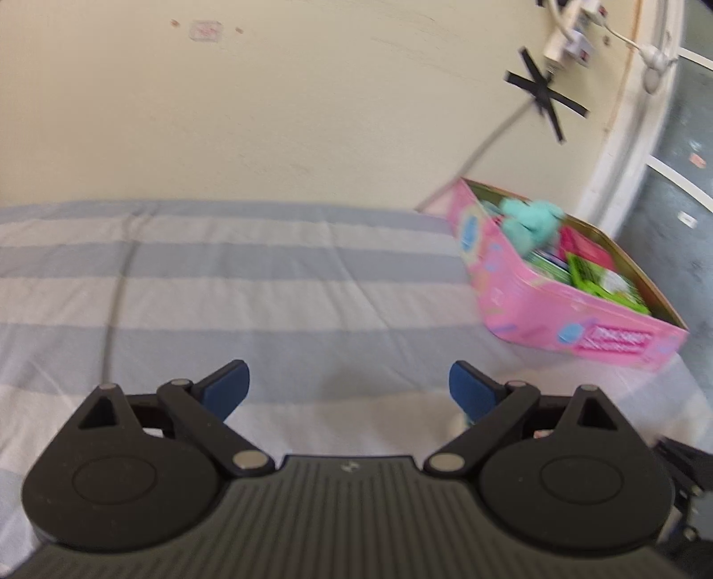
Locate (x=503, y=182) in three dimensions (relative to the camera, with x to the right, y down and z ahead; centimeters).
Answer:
(26.3, -18.3, 51.0)

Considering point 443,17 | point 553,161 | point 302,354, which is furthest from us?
point 553,161

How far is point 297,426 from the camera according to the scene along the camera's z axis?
0.18m

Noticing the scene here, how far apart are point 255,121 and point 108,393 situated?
0.36m

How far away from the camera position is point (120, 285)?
0.23 meters

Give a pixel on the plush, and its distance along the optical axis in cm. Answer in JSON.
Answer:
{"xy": [530, 222], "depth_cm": 34.2}

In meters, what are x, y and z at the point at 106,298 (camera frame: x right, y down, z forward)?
(-0.193, 0.007, 0.214)

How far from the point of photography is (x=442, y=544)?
0.04 metres

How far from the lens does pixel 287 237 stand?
34.3 centimetres

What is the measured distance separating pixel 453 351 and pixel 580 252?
0.27 m

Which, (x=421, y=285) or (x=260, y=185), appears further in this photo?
(x=260, y=185)

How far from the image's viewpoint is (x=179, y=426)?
0.232ft

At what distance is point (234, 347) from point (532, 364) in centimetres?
24.4

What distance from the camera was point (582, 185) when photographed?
22.23 inches

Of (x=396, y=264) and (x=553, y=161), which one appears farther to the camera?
(x=553, y=161)

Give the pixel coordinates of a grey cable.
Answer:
(120,286)

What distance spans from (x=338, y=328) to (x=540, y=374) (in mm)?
180

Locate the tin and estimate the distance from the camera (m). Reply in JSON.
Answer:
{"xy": [557, 311], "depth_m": 0.252}

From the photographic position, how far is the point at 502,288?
27.8 cm

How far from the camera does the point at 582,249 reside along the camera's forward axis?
37.5cm
